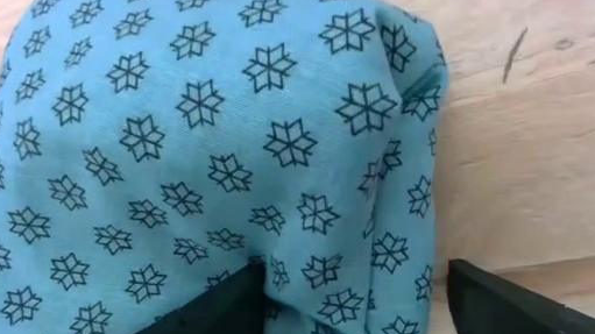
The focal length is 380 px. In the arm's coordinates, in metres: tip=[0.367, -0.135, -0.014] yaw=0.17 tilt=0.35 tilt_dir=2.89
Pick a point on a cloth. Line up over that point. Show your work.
Cloth: pixel (209, 141)
Where the gripper would land: (357, 274)
Error right in the picture: about -0.029 m
Error up in the picture: about 0.038 m
Picture right, in the arm's axes = (cos(yaw), sin(yaw)) = (cos(0.17), sin(0.17)) = (0.986, 0.169)
Picture up, in the arm's axes = (-sin(yaw), cos(yaw)) = (-0.169, 0.986)
Move = error right * picture right + error up * picture up = -0.029 * (0.986, 0.169) + 0.038 * (-0.169, 0.986) = (-0.035, 0.033) m
New position = tip + move = (0.367, -0.135) + (-0.035, 0.033) = (0.332, -0.102) m
Length of the move = sqrt((-0.035)^2 + 0.033^2) = 0.048 m
Lined up to begin with (within 0.02 m)? 0.048 >= 0.02, so no
